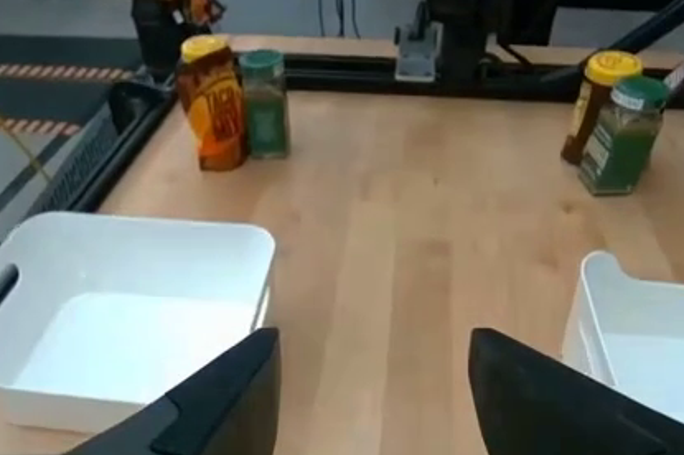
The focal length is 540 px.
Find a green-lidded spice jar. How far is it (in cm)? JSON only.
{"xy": [622, 142], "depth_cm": 48.6}
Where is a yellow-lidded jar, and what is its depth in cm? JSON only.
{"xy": [613, 65], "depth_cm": 49.8}
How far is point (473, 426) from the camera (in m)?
0.355
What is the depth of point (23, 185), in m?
2.119
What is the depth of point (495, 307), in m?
0.430
